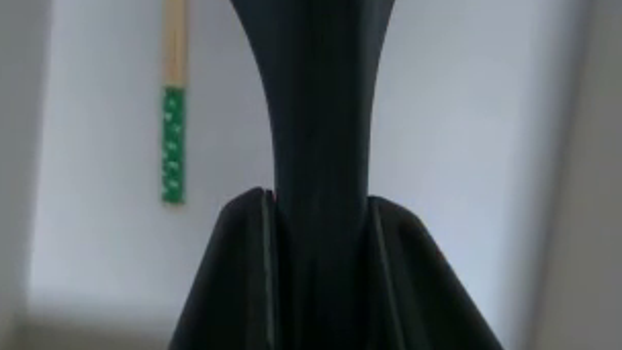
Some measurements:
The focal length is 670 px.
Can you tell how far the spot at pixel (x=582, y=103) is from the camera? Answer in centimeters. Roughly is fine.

41

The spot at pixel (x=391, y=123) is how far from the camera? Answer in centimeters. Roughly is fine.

42

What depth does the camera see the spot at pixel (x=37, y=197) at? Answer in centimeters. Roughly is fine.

42

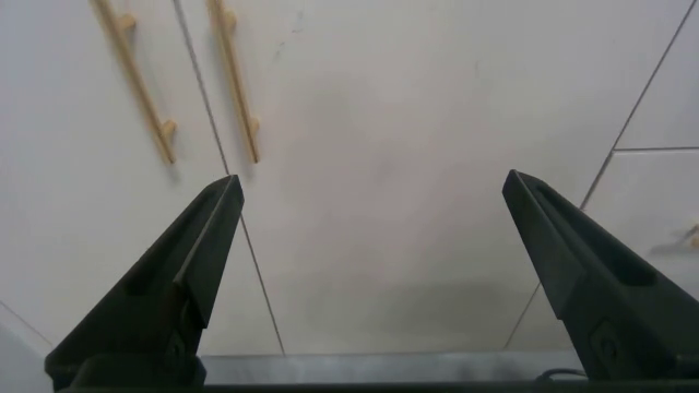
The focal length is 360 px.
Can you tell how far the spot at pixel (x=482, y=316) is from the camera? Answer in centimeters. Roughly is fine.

57

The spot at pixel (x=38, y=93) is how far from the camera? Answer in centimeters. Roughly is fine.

31

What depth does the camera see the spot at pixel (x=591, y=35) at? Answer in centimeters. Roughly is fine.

28

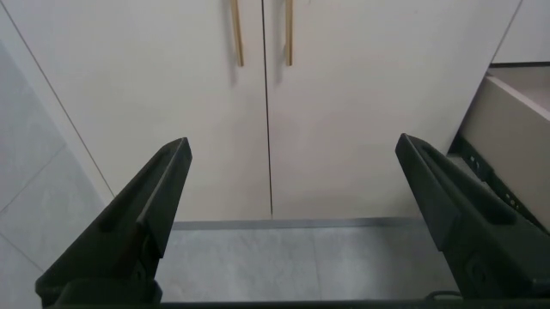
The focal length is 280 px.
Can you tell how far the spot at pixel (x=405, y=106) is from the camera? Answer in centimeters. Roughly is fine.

56

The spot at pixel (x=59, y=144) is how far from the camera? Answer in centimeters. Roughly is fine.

58

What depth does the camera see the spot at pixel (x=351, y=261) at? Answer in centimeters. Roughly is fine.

83

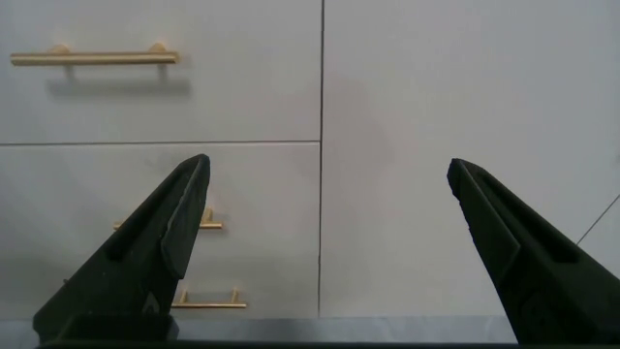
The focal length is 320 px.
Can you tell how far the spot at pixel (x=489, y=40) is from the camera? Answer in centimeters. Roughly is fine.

27

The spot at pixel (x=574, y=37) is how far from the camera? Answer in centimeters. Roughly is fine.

26

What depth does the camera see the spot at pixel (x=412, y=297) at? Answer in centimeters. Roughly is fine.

56

